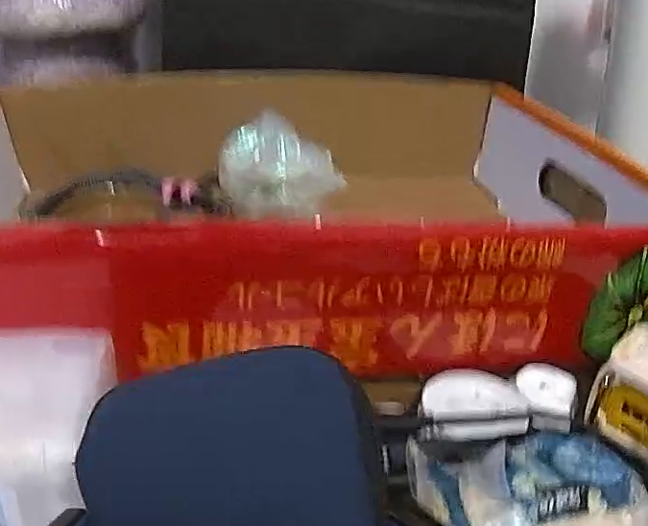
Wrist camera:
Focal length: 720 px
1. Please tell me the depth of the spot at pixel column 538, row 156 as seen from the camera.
40.9 cm
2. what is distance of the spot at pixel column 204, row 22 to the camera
45.4 cm
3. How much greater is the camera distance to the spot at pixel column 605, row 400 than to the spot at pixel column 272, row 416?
12.1 cm
